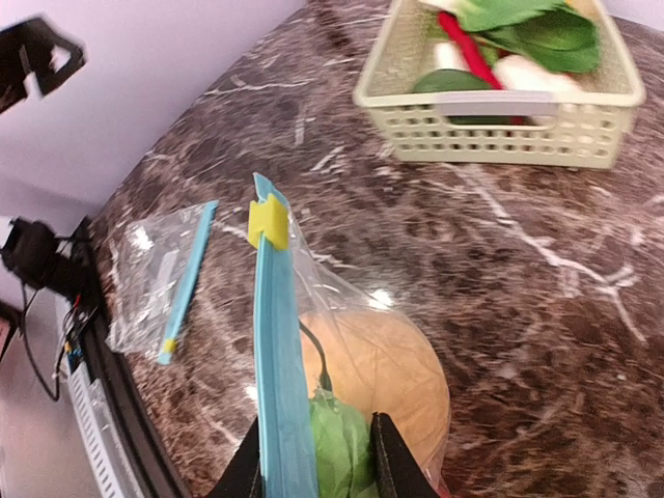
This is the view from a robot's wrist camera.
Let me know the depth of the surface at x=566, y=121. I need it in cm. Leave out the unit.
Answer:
19.2
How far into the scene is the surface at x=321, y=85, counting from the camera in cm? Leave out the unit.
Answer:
44.0
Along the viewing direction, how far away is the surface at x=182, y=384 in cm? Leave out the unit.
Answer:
30.3
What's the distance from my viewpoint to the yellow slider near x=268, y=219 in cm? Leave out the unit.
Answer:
9.1
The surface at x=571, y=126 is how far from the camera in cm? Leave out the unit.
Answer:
19.3
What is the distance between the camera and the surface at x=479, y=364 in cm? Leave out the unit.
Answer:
20.4
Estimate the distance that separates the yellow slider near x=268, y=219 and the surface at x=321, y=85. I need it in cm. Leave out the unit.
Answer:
40.8
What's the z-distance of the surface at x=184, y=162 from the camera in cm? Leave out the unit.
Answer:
51.3
